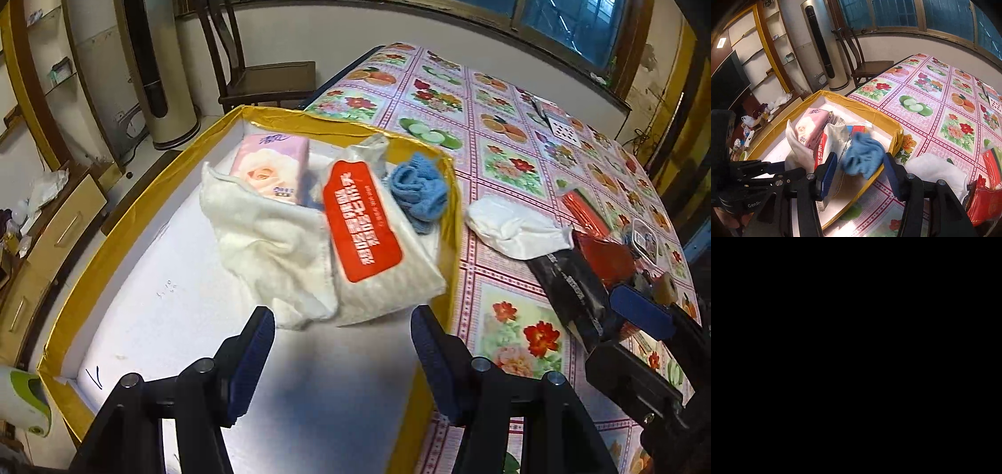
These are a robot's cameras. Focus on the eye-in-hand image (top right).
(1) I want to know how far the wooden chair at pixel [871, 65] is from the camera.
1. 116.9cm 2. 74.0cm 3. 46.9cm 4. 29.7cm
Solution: 1
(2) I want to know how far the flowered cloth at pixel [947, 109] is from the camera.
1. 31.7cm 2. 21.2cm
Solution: 2
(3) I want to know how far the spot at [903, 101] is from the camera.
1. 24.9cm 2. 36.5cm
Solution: 1
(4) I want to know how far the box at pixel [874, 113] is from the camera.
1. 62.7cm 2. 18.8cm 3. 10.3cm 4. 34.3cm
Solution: 2
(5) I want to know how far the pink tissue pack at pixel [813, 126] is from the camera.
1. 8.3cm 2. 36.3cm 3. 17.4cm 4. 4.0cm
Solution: 3
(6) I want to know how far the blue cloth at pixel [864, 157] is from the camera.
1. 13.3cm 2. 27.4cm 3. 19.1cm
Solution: 1
